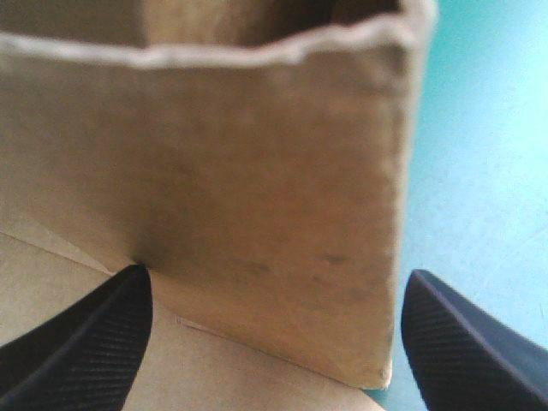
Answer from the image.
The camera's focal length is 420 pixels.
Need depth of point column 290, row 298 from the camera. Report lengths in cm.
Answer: 11.3 centimetres.
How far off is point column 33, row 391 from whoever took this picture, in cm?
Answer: 6.5 centimetres.
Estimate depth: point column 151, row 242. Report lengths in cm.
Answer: 11.2 centimetres.
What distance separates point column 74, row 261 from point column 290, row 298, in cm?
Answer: 17.9 centimetres.
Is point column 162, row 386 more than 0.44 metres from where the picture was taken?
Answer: No.
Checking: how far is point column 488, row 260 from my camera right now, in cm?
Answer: 21.2 centimetres.
